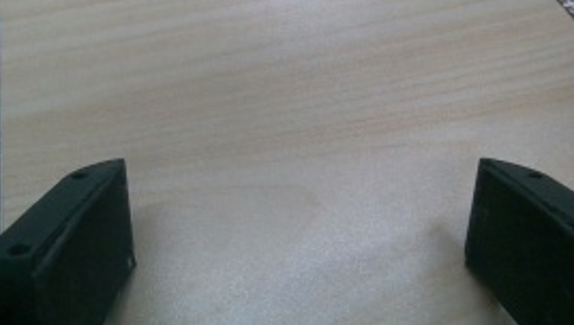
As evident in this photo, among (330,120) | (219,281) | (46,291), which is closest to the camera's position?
(46,291)

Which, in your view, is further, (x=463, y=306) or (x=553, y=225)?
(x=463, y=306)

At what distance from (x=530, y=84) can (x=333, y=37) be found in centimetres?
5.6

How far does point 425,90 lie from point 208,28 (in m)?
0.064

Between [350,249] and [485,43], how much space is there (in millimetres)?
77

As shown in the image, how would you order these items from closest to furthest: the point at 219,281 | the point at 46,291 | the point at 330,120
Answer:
the point at 46,291
the point at 219,281
the point at 330,120

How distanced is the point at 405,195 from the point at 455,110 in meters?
0.030

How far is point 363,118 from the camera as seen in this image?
0.404ft

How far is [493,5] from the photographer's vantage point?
0.482ft

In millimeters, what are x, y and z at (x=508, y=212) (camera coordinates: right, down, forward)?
(38, 9, 82)

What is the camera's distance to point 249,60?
130mm

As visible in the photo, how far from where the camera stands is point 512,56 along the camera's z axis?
13.7 cm

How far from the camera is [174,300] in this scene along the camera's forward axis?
0.319ft

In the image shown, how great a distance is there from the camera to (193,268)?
0.331ft

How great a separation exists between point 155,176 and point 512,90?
0.098 m

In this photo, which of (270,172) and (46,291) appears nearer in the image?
(46,291)

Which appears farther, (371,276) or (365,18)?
(365,18)

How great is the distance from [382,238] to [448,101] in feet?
0.148

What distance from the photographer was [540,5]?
5.83 inches

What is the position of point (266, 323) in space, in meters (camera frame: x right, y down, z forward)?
(-0.004, 0.034, 0.096)

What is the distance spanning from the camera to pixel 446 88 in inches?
5.12

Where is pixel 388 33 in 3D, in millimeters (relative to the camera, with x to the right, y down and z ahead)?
(30, -38, 139)

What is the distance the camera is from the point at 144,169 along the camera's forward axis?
112 mm
